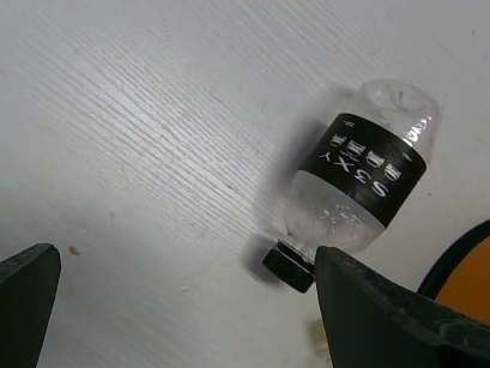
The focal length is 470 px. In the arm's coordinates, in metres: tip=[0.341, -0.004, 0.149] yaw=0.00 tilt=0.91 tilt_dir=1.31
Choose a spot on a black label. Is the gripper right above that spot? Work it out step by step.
Black label: at (361, 181)
Going straight down, the gripper lands at: (121, 228)
Error right in the picture ≈ 0.120 m
Error up in the picture ≈ 0.028 m
Picture right, in the arm's axes = (cos(yaw), sin(yaw)) = (cos(0.00), sin(0.00)) = (1.000, 0.000)
Picture up, in the arm's axes = (-sin(yaw), cos(yaw)) = (0.000, 1.000)
Move = error right * picture right + error up * picture up = 0.120 * (1.000, 0.000) + 0.028 * (0.000, 1.000) = (0.120, 0.028) m
New position = tip + move = (0.341, -0.004) + (0.120, 0.028) = (0.461, 0.024) m
Distance to move = sqrt(0.120^2 + 0.028^2) = 0.123 m
Lined up (within 0.02 m)? 0.123 >= 0.02, so no
